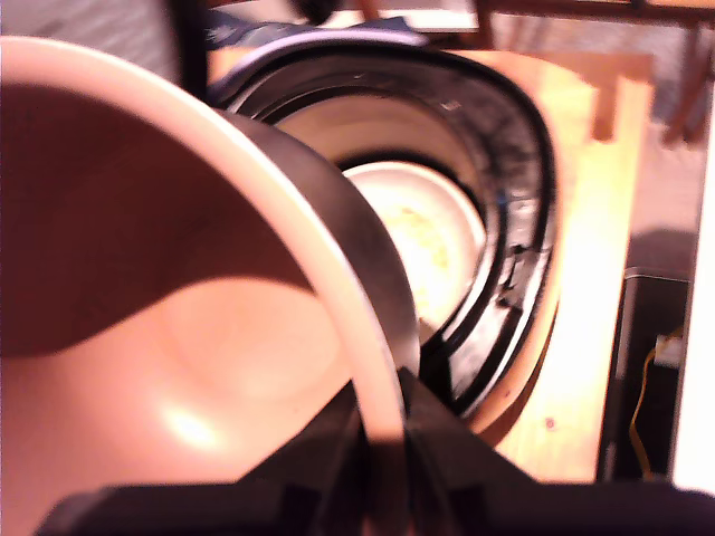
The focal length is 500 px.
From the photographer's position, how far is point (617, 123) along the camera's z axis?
0.422 m

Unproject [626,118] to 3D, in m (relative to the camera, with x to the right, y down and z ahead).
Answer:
(0.219, -0.122, 0.421)

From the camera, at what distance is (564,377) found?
0.385 m

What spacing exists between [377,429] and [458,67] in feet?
0.786

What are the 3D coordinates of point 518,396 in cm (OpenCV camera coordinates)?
(12.1, 10.1, 38.9)

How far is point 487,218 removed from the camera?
25.8cm

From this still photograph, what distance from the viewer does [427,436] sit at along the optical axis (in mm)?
94

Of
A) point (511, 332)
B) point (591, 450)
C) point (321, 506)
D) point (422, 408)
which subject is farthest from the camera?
point (591, 450)

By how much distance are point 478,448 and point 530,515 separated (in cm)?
3.7

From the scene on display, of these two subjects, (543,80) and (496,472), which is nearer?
(496,472)

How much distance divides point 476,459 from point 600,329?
0.342 metres

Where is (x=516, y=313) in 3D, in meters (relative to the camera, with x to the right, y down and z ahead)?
(0.074, 0.022, 0.240)

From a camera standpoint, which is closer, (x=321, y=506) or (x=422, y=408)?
(x=321, y=506)

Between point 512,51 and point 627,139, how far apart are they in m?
0.135

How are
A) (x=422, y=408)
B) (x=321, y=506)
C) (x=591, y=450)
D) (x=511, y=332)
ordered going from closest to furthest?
(x=321, y=506)
(x=422, y=408)
(x=511, y=332)
(x=591, y=450)

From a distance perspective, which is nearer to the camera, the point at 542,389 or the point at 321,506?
the point at 321,506

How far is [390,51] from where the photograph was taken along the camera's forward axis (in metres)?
0.302

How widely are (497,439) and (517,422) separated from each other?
0.020 m

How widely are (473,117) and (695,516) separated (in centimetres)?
24.9

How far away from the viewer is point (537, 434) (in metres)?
0.380

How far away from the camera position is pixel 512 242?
25.0 cm

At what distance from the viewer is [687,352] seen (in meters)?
0.345

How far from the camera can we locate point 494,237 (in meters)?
0.254
